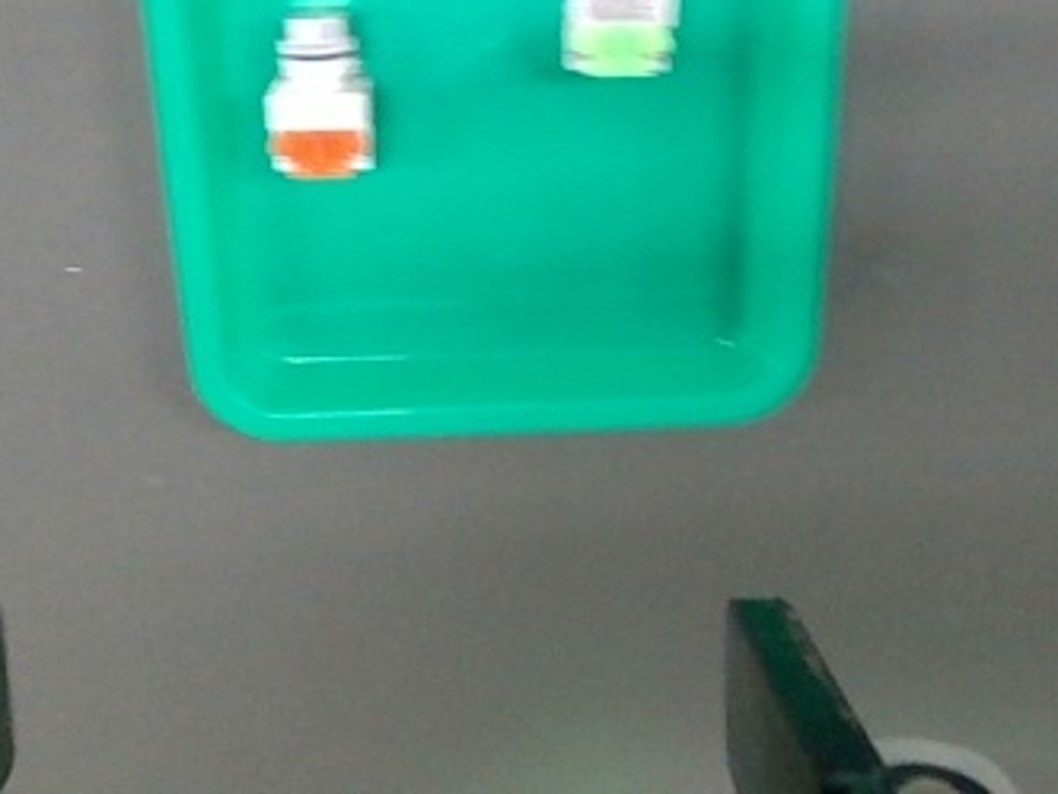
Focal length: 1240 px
(1) Compared with panning left, does panning the camera right carry more or less chance of the white-bodied buttons at [320, 94] blocking the middle of the view? Format: JSON
Solution: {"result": "less"}
(2) Suppose a camera move to centre the white-bodied buttons at [320, 94] is too large. Which side of centre will the white-bodied buttons at [320, 94] end up on, left or right? Format: JSON
Solution: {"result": "right"}
